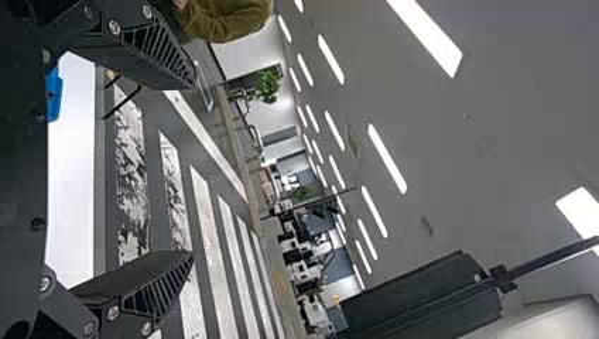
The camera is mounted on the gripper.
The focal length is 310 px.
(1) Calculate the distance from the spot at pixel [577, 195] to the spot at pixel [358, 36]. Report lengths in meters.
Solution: 3.44 m.
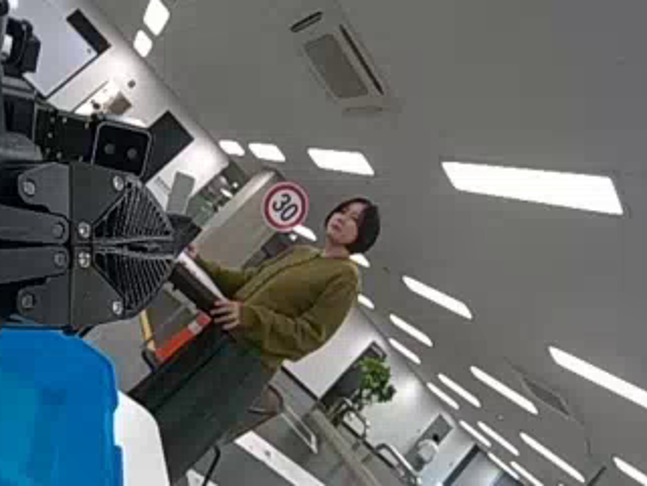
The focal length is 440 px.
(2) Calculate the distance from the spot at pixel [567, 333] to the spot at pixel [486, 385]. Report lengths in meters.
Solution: 3.50 m.
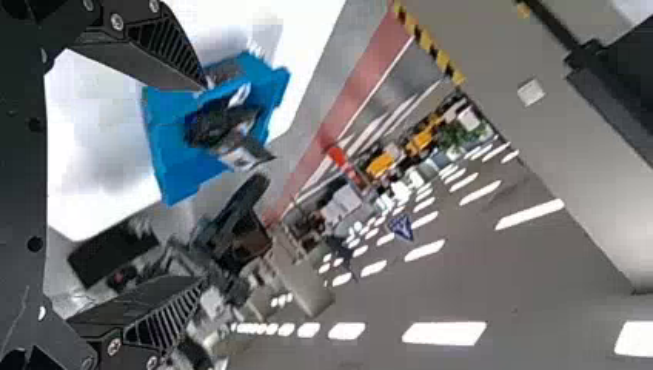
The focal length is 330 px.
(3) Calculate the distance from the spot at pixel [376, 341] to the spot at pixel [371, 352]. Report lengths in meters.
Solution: 0.18 m.
